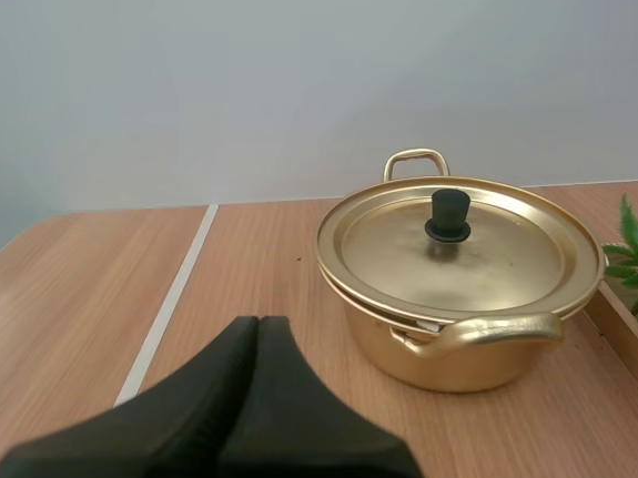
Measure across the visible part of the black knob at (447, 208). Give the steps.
True size ≈ 3.3 cm
Endpoints: (447, 189), (447, 242)
Apparent size = 242 − 189 = 53 px
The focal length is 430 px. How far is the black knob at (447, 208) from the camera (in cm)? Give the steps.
Distance from the camera = focal length × true size / apparent size = 430 × 3.3 / 53 = 26.8 cm
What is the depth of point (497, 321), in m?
0.182
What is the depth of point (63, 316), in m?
0.354
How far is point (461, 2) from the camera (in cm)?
37.9
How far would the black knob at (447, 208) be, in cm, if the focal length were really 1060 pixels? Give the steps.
Distance from the camera = focal length × true size / apparent size = 1060 × 3.3 / 53 = 66.0 cm
